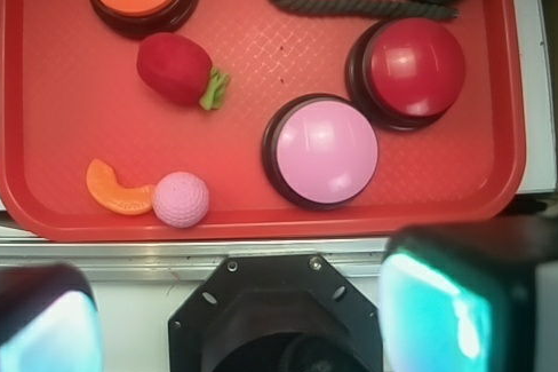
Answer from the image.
Which arrow key, left or right, moves a cursor on this image from the strawberry toy toward the pink button at pixel (325,150)?
right
In a 1x2 grid whose cells are indexed by decreasing x, which cell contains the strawberry toy, column 1 or column 0?
column 1
Suppose wrapping paper unrolled sideways across the frame reached the pink ball first and the red button at pixel (416,66) second. Which edge, left or right, did it start at?
left
Suppose each object is pasted where the other one was. Is the pink button at pixel (325,150) now to the right or left of the pink ball?
left
